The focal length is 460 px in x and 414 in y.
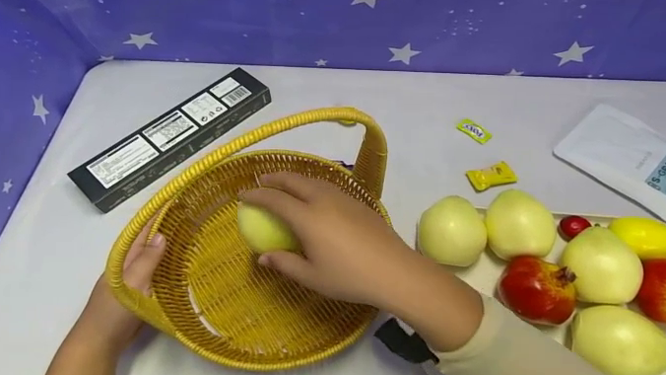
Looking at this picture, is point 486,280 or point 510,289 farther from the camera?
point 486,280

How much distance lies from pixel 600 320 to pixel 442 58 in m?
0.428

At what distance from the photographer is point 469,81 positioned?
0.725 meters

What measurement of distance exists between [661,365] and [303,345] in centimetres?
33.2

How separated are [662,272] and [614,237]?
0.056m

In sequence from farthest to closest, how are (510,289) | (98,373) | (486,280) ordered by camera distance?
(486,280), (510,289), (98,373)

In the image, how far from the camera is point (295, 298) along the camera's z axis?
0.516 metres

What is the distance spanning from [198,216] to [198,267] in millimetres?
65

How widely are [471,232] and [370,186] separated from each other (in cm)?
12.6

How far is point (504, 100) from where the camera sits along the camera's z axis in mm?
670

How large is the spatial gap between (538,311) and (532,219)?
0.103 m

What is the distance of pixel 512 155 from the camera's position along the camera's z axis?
61.2 cm

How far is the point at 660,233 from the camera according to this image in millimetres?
506

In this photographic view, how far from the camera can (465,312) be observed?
337 millimetres

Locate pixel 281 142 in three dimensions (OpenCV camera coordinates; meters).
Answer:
(-0.083, -0.081, 0.740)

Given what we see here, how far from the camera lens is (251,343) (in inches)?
19.45

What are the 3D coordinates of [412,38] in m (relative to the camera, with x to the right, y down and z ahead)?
(0.114, -0.237, 0.645)

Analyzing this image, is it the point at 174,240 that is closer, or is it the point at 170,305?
the point at 170,305

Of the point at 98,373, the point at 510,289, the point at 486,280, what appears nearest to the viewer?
the point at 98,373

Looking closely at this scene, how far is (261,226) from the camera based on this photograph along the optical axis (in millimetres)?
404

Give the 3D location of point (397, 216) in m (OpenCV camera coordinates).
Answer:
(0.080, 0.039, 0.580)

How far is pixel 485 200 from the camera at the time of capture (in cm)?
58.4
